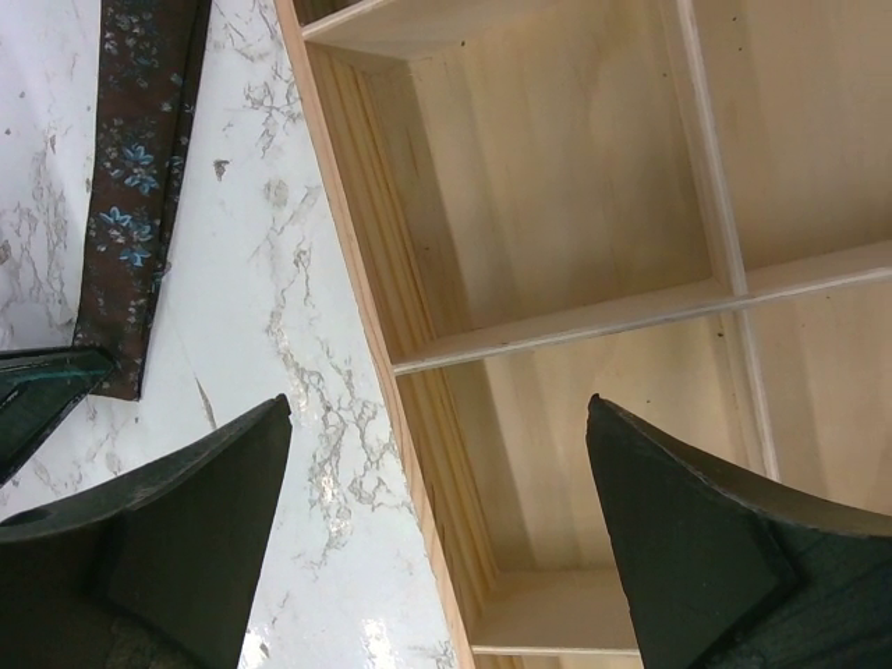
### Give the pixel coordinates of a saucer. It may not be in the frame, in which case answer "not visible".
not visible

